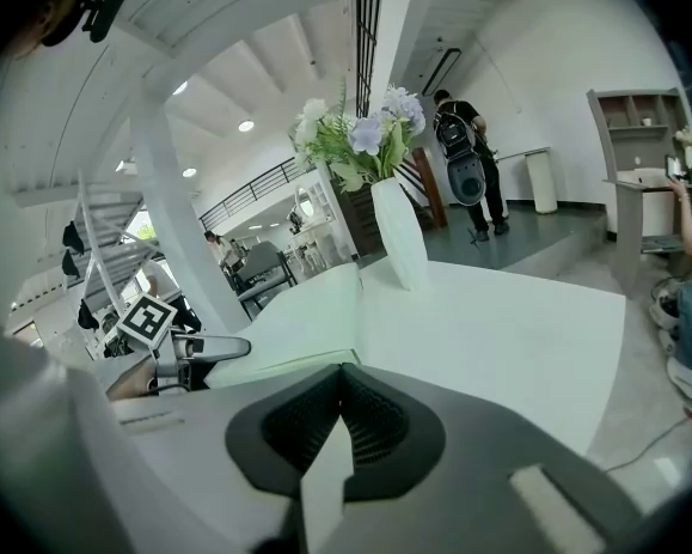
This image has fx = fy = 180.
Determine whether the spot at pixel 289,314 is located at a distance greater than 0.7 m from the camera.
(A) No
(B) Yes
(A) No
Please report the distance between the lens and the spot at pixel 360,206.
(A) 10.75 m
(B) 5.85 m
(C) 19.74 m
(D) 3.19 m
(D) 3.19 m
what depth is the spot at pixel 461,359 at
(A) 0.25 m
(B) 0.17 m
(B) 0.17 m
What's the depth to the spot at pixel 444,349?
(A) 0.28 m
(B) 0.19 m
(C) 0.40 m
(B) 0.19 m
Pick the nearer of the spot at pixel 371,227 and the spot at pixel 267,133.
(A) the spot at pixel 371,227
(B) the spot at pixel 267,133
(A) the spot at pixel 371,227
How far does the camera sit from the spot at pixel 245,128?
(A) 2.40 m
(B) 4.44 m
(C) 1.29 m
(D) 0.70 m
(B) 4.44 m
